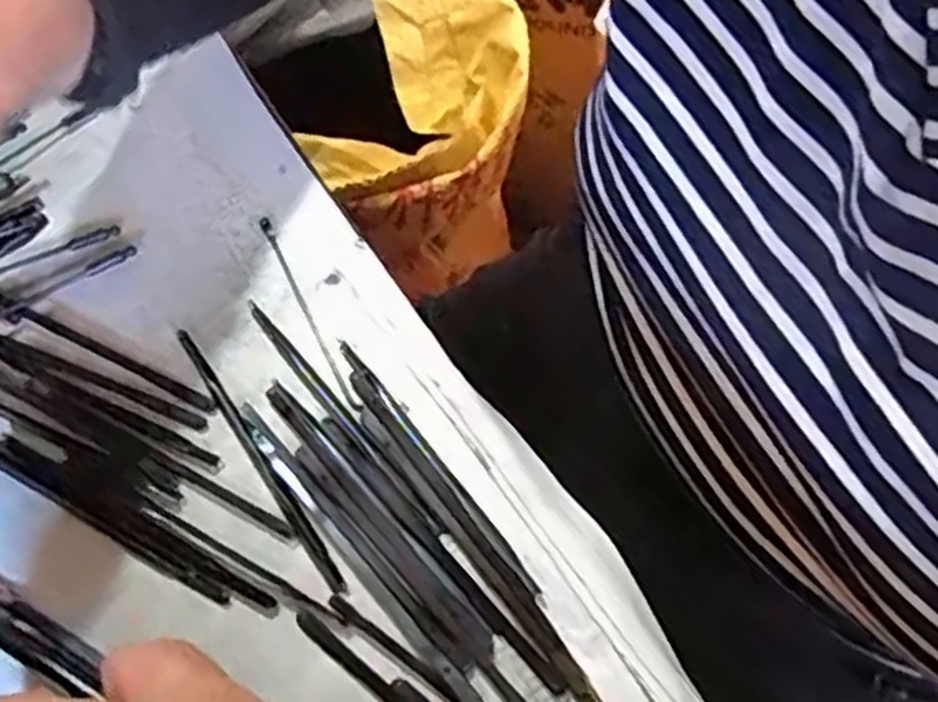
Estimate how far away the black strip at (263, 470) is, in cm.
25.6
